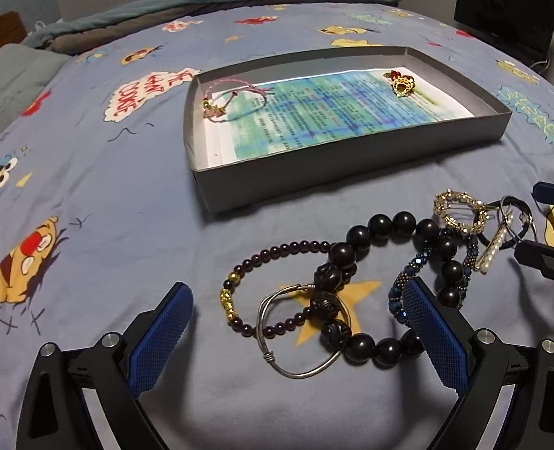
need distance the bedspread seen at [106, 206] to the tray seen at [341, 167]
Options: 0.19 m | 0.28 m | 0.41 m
0.19 m
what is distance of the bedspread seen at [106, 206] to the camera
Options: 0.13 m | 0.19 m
0.19 m
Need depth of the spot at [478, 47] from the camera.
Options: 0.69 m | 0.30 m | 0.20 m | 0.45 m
0.45 m
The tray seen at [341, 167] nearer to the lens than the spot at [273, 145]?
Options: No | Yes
Yes
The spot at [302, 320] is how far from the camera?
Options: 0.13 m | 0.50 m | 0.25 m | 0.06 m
0.13 m
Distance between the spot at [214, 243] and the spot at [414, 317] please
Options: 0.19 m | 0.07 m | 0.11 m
0.11 m
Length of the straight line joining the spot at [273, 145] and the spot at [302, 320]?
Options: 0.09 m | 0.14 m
0.14 m
